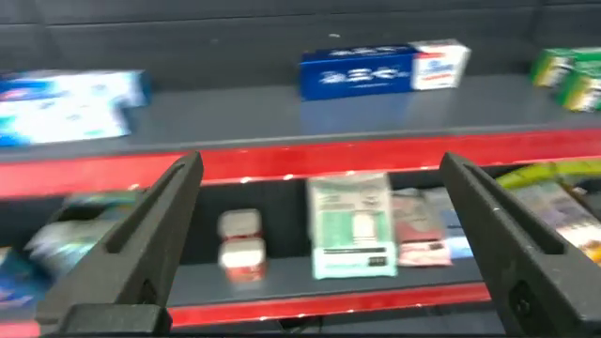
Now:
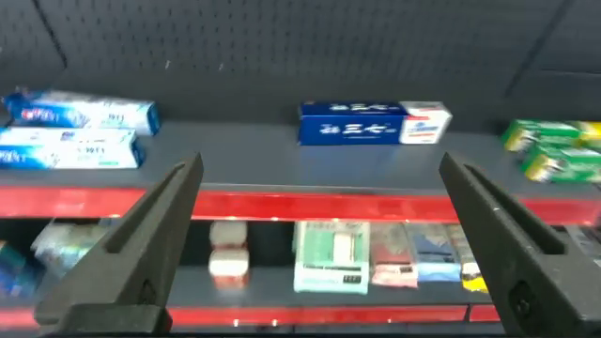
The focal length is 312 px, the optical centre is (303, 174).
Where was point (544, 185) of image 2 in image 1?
[588, 114]
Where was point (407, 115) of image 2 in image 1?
[417, 53]
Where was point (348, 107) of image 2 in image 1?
[351, 51]
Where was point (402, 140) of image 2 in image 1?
[415, 85]
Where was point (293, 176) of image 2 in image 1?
[298, 129]
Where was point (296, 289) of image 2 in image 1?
[317, 276]
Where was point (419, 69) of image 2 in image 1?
[425, 21]
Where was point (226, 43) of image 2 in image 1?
[217, 16]
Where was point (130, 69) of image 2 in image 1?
[120, 54]
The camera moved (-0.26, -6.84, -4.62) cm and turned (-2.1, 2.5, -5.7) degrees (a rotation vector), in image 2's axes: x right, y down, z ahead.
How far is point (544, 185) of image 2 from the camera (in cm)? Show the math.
Match in image 1: (588, 114)
Lens distortion: small
Without the rotation = (588, 114) rotated by (2.1, -2.5, 5.7) degrees = (570, 132)
Disparity in y = 132 - 185 = -53 px
Pixels from centre = 132 - 174 = -42 px
Depth = (focal length · move down - pixels from centre · move ahead) / disparity = (312 · (-6.84) - (-42) · (-4.62)) / (-53) = (-2134.08 - 194.04) / (-53) = -2328.12 / (-53) = 43.9 cm
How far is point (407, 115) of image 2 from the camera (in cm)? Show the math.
Match in image 1: (417, 53)
Lens distortion: small
Without the rotation = (417, 53) rotated by (2.1, -2.5, 5.7) degrees = (415, 53)
Disparity in y = 53 - 115 = -62 px
Pixels from centre = 53 - 174 = -121 px
Depth = (focal length · move down - pixels from centre · move ahead) / disparity = (312 · (-6.84) - (-121) · (-4.62)) / (-62) = (-2134.08 - 559.02) / (-62) = -2693.1 / (-62) = 43.4 cm
